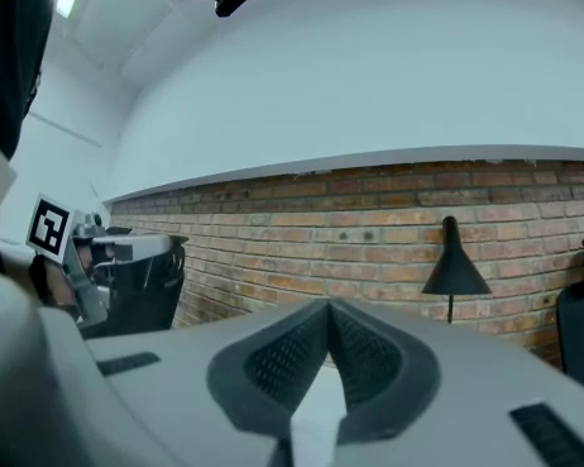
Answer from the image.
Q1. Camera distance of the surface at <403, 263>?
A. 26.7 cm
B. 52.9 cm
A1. B

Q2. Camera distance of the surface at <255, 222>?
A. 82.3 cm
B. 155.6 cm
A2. A

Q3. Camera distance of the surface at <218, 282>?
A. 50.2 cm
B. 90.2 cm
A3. B

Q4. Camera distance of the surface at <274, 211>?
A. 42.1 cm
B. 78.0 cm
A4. B

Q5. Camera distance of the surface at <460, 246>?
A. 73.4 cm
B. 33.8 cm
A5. B

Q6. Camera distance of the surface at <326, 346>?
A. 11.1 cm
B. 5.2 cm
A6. A

